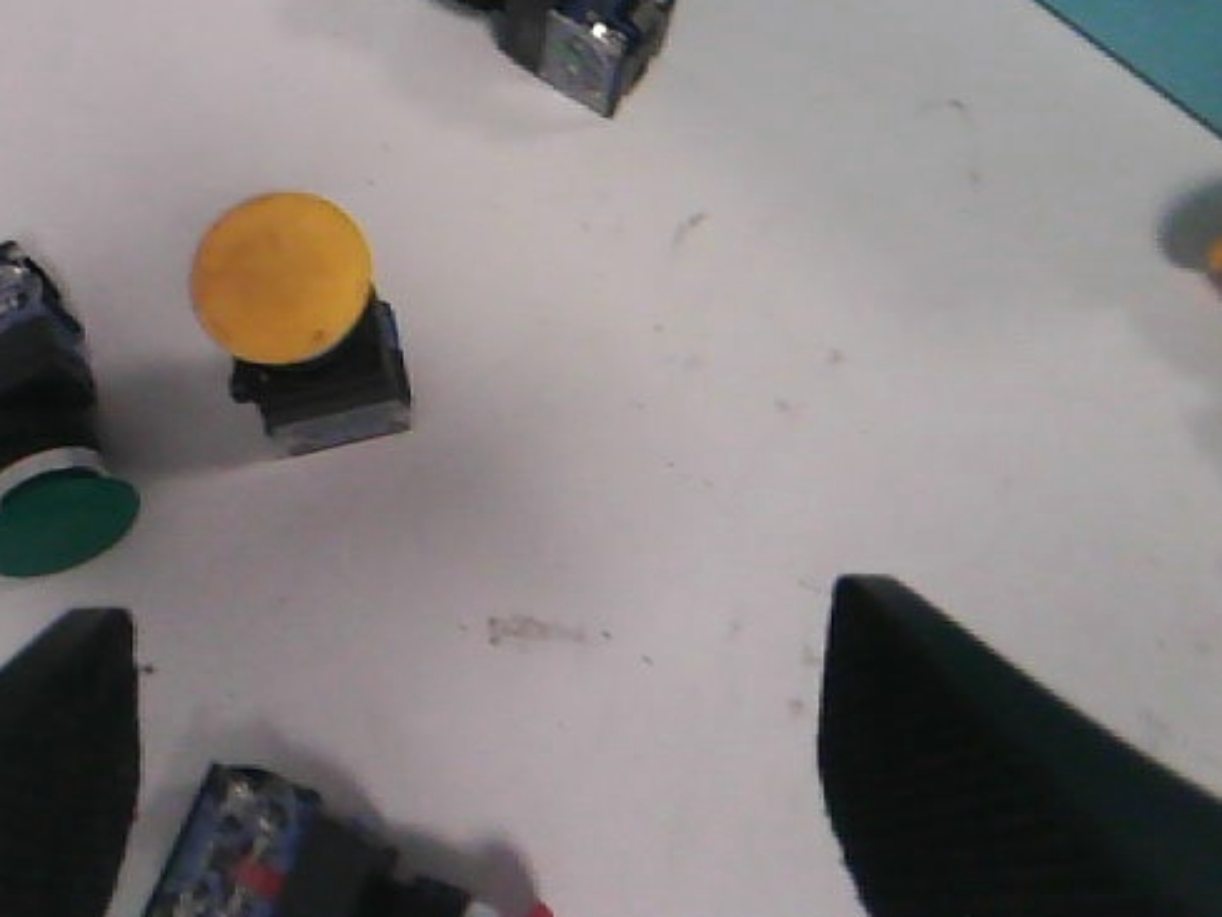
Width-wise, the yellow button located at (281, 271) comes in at 3.5 cm.
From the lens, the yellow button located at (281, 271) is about 23.6 cm away.
